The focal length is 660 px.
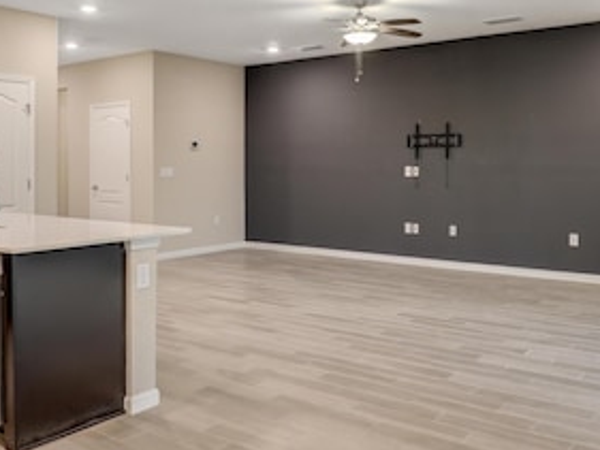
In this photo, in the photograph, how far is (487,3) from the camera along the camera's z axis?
6.17 m

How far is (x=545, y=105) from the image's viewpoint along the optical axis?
293 inches

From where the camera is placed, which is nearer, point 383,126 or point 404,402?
point 404,402

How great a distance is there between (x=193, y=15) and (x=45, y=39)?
1.53 m

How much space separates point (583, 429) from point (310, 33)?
5381mm

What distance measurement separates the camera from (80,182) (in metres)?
9.50

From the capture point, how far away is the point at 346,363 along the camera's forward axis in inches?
172

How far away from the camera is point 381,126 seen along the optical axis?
341 inches

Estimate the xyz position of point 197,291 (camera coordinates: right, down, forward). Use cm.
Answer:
(-104, 64, 663)

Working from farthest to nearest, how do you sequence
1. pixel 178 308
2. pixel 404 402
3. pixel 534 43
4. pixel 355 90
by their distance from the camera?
1. pixel 355 90
2. pixel 534 43
3. pixel 178 308
4. pixel 404 402

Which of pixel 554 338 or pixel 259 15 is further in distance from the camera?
pixel 259 15

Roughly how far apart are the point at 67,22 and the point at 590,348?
5761 millimetres

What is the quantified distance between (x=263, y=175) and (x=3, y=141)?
14.4 feet

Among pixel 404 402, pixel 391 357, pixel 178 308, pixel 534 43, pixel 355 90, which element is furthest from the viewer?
pixel 355 90

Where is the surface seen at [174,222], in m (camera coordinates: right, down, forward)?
(-1.72, -0.05, 8.84)

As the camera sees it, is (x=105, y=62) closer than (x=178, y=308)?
No

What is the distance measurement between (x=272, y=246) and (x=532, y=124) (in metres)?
4.06

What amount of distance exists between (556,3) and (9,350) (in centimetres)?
564

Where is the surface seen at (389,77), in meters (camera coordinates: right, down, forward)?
(1.15, -1.94, 8.53)

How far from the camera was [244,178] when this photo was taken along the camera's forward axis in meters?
10.0

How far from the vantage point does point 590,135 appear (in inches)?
284

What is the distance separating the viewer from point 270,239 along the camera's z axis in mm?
9851

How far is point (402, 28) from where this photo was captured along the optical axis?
627cm
